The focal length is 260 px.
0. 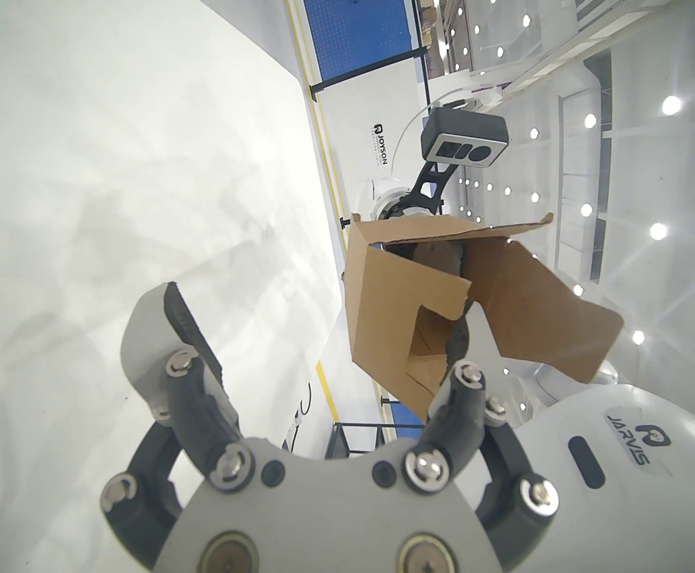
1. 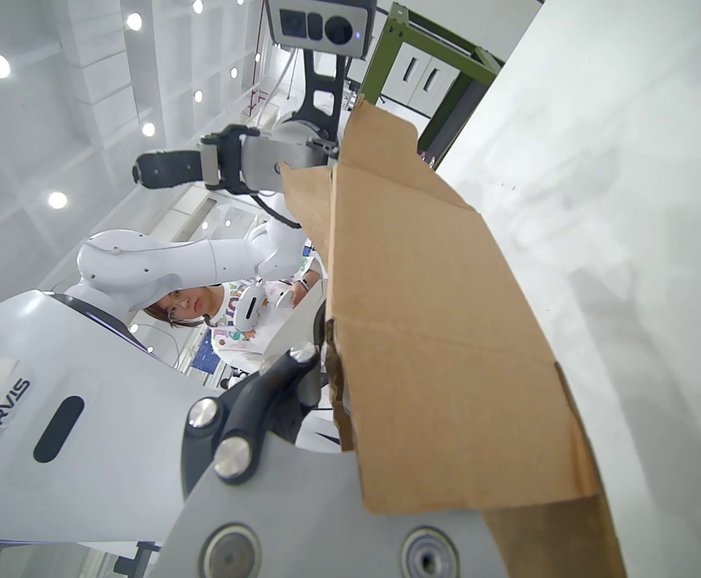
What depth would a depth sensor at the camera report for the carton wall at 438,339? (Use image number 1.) 7.8cm.
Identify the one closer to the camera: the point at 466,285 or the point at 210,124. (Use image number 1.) The point at 466,285.
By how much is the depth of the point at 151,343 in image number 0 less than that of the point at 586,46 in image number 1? 14.1cm.
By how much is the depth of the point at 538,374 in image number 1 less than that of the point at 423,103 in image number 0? 237.0cm.
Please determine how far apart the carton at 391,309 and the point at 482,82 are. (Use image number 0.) 616.9cm.
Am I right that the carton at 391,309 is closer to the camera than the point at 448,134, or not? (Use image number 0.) Yes.
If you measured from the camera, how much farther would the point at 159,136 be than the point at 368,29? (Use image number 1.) 402.8cm.
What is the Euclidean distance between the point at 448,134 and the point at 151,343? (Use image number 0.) 24.7cm.
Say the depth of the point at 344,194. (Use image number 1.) 10.0cm.
